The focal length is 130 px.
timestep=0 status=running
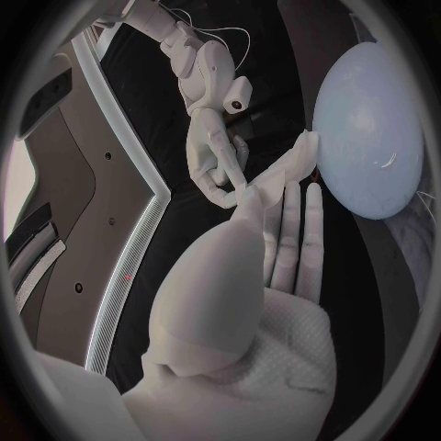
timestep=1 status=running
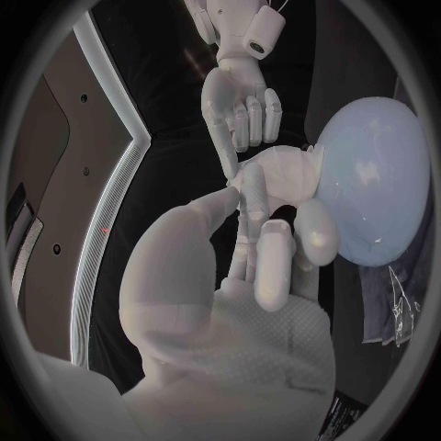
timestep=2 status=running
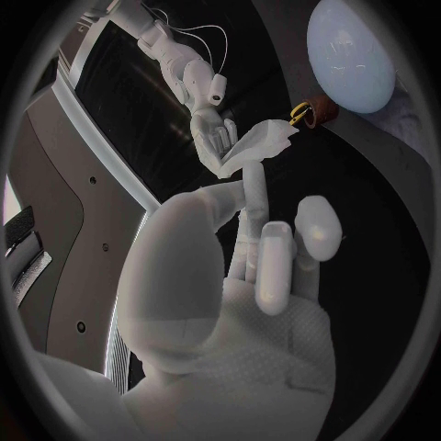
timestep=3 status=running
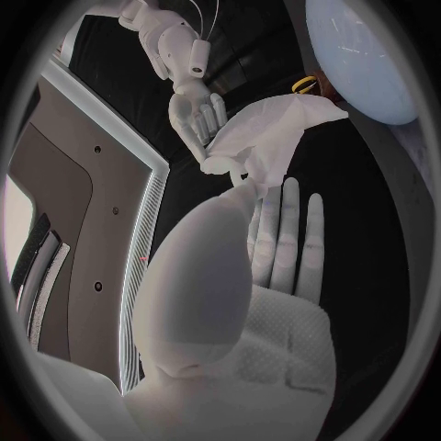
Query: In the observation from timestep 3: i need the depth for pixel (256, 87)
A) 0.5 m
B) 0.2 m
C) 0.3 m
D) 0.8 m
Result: D)
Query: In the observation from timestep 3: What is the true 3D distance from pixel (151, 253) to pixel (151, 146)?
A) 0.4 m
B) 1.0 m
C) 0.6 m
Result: B)
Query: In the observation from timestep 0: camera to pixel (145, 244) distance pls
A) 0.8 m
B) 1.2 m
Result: B)
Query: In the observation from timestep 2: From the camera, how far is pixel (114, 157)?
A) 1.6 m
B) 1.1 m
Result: B)
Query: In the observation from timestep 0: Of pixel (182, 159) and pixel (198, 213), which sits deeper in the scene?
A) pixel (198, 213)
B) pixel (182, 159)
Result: B)
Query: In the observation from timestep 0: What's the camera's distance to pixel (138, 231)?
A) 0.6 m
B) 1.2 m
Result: B)
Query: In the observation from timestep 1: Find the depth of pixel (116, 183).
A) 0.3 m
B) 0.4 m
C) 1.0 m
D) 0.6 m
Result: C)
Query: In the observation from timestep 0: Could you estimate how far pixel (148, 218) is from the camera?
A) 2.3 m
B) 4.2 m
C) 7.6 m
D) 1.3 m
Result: D)
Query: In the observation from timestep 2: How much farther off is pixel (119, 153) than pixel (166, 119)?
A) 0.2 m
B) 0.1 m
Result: A)
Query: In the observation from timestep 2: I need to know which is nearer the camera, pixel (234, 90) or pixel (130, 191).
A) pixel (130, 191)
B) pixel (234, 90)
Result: B)
